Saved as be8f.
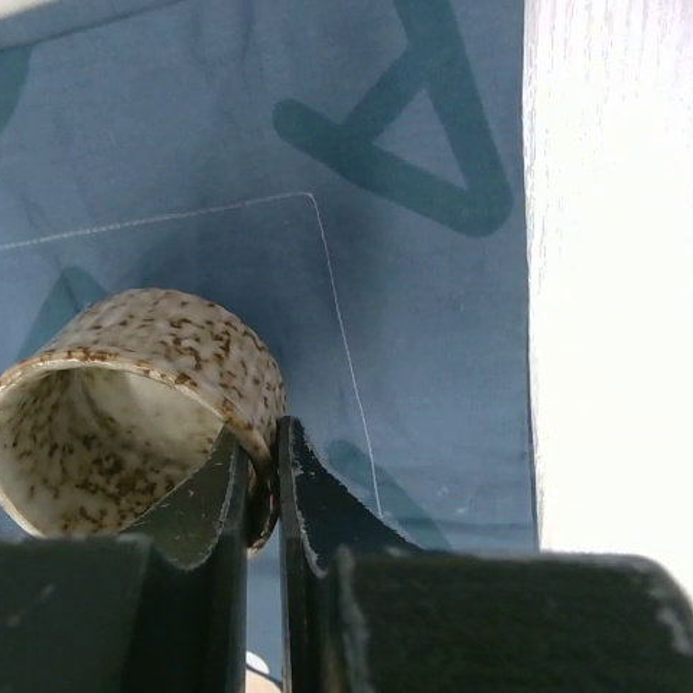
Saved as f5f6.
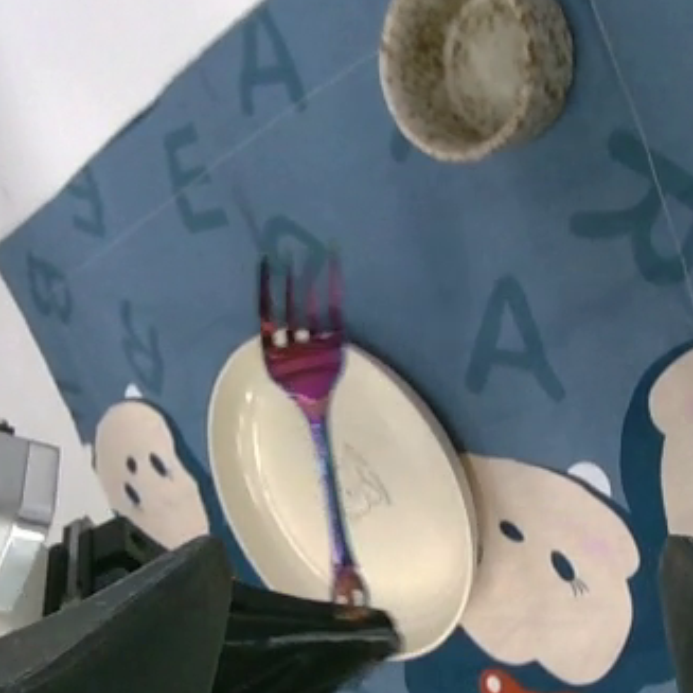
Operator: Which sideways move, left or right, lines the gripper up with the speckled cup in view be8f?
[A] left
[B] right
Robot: [A] left
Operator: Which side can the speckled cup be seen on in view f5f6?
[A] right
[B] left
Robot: [A] right
